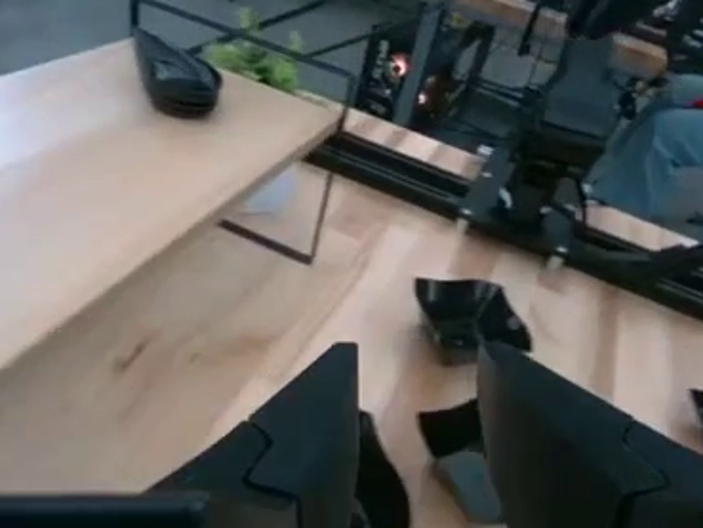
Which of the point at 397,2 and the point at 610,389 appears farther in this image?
the point at 397,2

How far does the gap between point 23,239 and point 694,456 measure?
12.11 inches

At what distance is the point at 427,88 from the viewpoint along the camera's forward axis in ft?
7.432

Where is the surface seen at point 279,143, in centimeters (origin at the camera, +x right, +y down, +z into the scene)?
(-5.0, -8.4, 43.6)

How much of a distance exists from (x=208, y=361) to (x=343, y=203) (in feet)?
0.931

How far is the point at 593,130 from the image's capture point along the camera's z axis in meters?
0.595

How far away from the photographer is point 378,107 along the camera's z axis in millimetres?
2520

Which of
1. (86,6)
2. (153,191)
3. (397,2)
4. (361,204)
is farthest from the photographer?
(397,2)

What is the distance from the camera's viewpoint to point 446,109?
286.5cm

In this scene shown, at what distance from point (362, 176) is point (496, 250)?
0.597 feet

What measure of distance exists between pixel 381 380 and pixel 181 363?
0.153m

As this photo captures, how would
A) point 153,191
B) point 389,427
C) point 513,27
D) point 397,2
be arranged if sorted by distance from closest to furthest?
point 153,191, point 389,427, point 513,27, point 397,2

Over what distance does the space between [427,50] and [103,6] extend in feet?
8.093

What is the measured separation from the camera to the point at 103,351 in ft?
1.487

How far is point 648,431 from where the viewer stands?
7.1 centimetres

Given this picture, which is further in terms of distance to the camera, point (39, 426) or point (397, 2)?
point (397, 2)

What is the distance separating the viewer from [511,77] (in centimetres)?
326.4

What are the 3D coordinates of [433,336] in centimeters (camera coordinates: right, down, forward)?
(6.9, 6.1, 51.8)

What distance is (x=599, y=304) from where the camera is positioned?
2.077 feet

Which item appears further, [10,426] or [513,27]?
[513,27]

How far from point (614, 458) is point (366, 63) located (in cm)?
282.2

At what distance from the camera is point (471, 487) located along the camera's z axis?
1.332 feet

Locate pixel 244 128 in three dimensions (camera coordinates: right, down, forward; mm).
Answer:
(-76, -96, 442)
